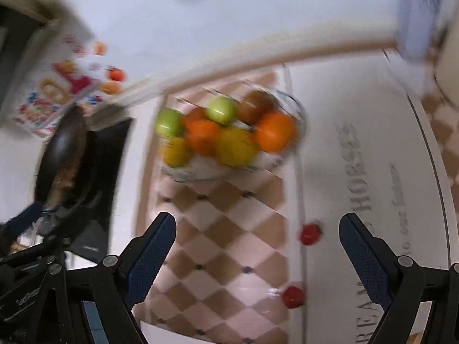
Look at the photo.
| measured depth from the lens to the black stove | 0.459 m |
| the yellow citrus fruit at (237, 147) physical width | 0.065 m |
